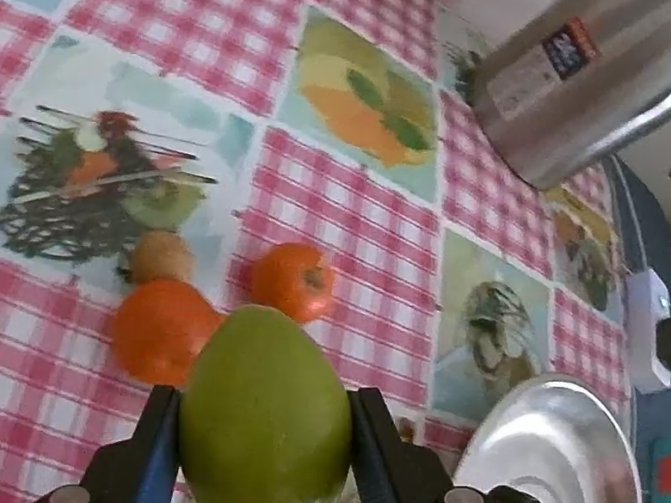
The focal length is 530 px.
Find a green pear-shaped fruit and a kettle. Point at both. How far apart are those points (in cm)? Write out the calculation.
Green pear-shaped fruit: pixel (267, 409), depth ≈ 9.7 cm
Kettle: pixel (639, 37), depth ≈ 26.9 cm
Difference in the image plane ≈ 31.6 cm
Depth difference = 26.9 - 9.7 = 17.2 cm
Straight-line distance = sqrt(difference in the image plane^2 + depth difference^2) = sqrt(31.6^2 + 17.2^2) = 36.0 cm
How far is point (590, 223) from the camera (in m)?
0.422
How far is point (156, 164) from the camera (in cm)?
23.6
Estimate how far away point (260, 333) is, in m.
0.109
